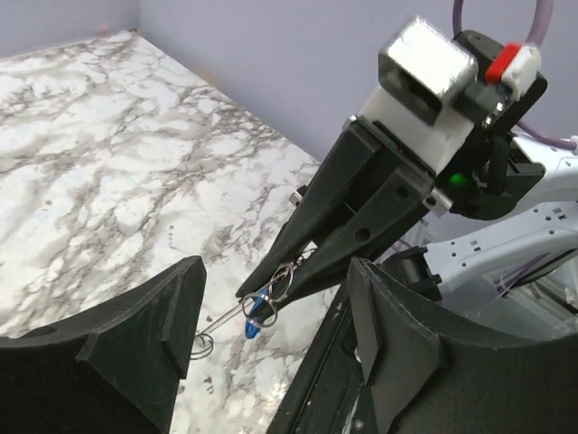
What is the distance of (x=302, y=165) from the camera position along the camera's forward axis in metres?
0.768

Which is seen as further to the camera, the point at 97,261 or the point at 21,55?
the point at 21,55

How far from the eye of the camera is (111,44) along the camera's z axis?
759 millimetres

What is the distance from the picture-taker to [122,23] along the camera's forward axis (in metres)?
0.801

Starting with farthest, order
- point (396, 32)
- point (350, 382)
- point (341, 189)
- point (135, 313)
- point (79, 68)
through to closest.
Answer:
point (79, 68), point (396, 32), point (350, 382), point (341, 189), point (135, 313)

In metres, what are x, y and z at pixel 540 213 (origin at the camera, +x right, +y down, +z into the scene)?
(0.320, -0.010, 0.451)

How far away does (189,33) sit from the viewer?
797 mm

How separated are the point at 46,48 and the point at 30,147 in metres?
0.275

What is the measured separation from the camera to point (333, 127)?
0.771 m

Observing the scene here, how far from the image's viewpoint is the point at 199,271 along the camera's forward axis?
14.0 centimetres

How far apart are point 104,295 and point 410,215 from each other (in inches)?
15.69

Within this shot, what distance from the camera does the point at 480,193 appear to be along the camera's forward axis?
0.934 ft

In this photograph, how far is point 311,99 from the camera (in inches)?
29.83

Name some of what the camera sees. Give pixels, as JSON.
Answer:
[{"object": "blue key", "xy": [253, 329]}]

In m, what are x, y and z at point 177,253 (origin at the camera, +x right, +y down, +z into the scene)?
(-0.169, 0.048, 0.521)

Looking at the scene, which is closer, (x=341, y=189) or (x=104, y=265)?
(x=341, y=189)

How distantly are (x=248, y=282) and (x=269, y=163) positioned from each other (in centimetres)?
53.7

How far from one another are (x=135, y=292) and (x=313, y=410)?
433 millimetres
